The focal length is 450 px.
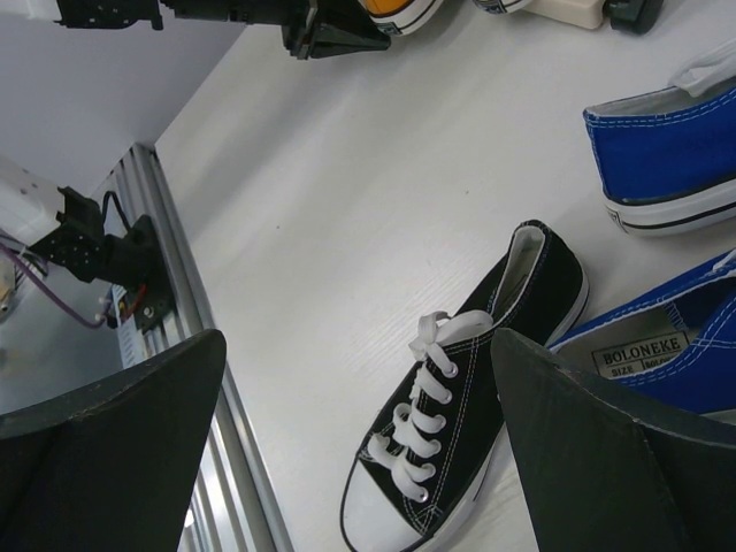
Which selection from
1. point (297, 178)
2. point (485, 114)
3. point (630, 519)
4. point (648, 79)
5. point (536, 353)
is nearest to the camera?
point (630, 519)

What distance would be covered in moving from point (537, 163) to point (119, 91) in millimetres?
708

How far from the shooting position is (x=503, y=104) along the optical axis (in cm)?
38.9

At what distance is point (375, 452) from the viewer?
297 millimetres

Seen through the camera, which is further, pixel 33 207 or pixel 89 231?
pixel 89 231

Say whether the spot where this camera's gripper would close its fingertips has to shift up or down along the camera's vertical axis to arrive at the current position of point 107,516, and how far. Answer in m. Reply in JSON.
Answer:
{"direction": "down", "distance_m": 0.023}

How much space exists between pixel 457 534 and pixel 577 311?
0.558 feet

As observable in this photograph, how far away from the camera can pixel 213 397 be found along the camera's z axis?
0.139 m

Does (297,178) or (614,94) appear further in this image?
(297,178)

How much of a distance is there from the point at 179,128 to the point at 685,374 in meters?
0.756

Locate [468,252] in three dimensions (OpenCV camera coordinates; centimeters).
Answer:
(8.1, -2.2, 36.5)

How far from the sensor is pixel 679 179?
9.33 inches

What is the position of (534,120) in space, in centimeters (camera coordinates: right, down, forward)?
(13.6, -13.1, 36.7)

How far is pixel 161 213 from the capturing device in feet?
2.211

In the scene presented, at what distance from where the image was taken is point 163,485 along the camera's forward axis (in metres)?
0.104

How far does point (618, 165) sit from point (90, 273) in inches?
22.78

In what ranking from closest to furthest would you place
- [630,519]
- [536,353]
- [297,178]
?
[630,519]
[536,353]
[297,178]

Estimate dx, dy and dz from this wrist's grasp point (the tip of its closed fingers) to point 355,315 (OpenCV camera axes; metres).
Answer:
(-0.007, 0.012, 0.261)

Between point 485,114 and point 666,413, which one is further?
point 485,114

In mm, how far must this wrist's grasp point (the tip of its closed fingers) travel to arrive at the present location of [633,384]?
160

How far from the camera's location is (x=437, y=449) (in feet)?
0.894

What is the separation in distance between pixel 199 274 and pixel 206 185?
0.137 meters

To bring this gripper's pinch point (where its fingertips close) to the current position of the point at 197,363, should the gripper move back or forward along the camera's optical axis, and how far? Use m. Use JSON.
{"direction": "back", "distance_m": 0.024}

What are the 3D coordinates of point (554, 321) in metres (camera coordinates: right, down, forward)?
(0.116, 0.026, 0.279)

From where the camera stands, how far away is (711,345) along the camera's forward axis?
210mm

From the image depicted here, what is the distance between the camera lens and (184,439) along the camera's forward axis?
0.116m

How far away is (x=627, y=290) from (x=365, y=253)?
0.221m
